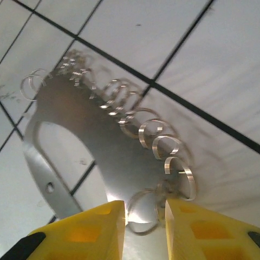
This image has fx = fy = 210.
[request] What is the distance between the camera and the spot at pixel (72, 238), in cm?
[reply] Its depth is about 6.9 cm.
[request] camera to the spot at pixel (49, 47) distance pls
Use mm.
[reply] Estimated at 211 mm.
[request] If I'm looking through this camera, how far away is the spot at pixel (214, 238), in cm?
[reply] Maybe 7.1 cm.
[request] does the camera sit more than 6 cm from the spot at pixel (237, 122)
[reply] Yes
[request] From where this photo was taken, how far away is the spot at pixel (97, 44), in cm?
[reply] It's about 17.6 cm away.
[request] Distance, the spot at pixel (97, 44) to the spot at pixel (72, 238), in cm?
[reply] It comes to 15.0 cm.
